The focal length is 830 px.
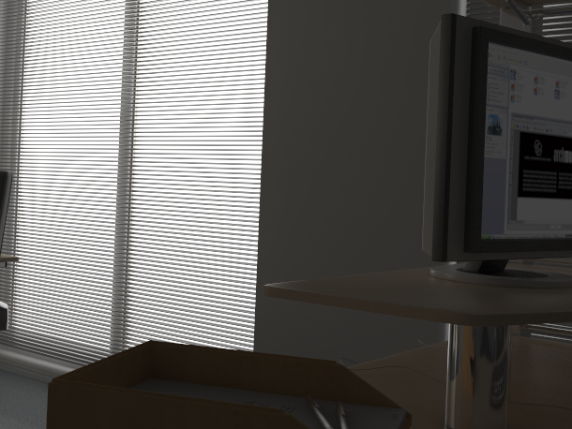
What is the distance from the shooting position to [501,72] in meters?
1.32

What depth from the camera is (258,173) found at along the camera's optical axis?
3.47 meters

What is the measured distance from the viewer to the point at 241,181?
145 inches

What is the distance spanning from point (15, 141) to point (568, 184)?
3762mm

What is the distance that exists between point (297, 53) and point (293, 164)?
438 mm

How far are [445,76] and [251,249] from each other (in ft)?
7.51

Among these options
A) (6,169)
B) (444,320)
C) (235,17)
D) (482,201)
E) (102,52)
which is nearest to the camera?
(444,320)

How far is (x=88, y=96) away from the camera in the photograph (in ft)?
14.1

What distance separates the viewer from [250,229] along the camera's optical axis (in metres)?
3.65

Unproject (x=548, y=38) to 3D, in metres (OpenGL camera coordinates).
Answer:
(0.44, 0.30, -1.43)

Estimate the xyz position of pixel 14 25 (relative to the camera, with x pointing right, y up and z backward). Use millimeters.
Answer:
(-1503, 1046, -4476)

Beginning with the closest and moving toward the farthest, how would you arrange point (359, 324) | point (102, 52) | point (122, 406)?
point (122, 406) < point (359, 324) < point (102, 52)

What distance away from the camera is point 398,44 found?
9.89 feet

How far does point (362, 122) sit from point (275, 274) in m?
0.71

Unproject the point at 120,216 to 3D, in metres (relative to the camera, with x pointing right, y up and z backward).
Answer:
(-0.82, -0.01, -4.11)

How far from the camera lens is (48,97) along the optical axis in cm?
449

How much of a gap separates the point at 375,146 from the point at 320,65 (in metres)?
0.41

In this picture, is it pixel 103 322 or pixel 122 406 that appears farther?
pixel 103 322

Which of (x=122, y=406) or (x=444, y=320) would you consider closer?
(x=122, y=406)

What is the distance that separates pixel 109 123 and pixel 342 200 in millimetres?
1578

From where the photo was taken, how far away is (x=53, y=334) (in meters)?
4.25

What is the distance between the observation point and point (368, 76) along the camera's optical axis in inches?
121

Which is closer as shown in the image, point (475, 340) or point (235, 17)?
point (475, 340)
